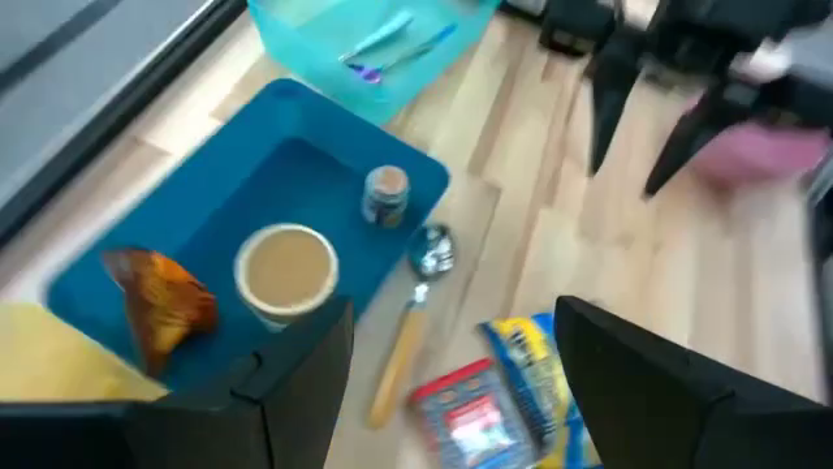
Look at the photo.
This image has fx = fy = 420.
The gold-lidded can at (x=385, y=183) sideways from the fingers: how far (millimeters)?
Left 40 mm
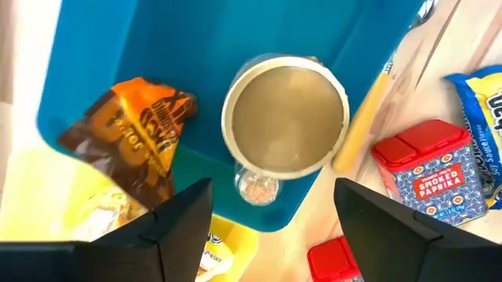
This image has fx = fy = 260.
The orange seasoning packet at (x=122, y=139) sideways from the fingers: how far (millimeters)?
Left 80 mm
